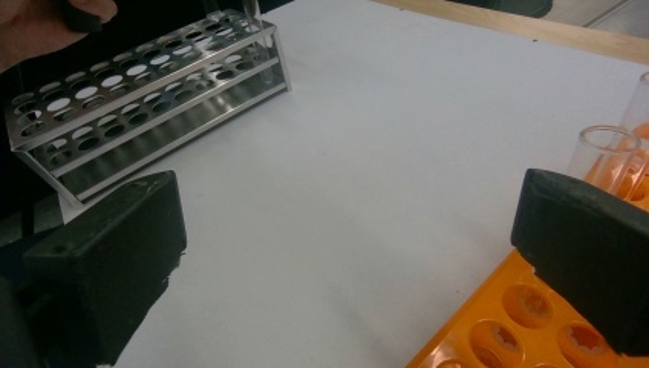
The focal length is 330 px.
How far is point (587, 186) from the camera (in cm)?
7.2
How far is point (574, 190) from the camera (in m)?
0.07
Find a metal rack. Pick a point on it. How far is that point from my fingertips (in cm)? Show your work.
Where the fingertips would meet: at (350, 203), depth ≈ 11.2 cm
Metal rack: at (167, 72), depth ≈ 28.8 cm
Forward = object depth - fingertip depth = 28.8 - 11.2 = 17.6 cm
Right of the fingertips ≈ -14.5 cm
Down from the fingertips ≈ -10.3 cm
Straight-line distance = √(forward² + right² + down²) = √(17.6² + (-14.5)² + (-10.3)²) = 25.0 cm
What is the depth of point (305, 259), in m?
0.22
